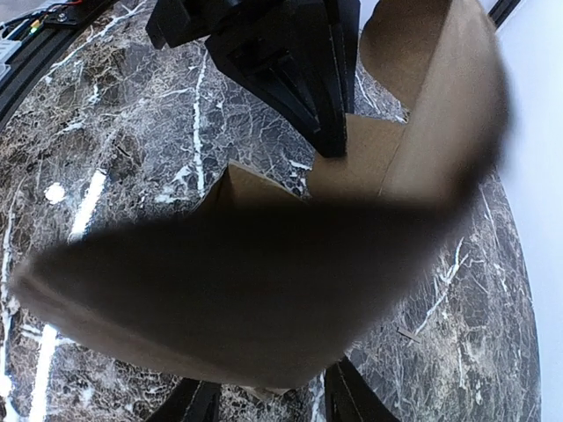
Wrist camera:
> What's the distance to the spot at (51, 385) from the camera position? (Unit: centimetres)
approximately 14.2 cm
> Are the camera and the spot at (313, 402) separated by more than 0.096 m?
yes
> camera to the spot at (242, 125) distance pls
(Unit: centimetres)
approximately 29.7 cm
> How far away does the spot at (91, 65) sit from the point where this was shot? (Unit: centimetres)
approximately 27.9 cm
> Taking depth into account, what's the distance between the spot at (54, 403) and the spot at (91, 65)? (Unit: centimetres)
approximately 33.8 cm
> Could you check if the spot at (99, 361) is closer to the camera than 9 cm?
no
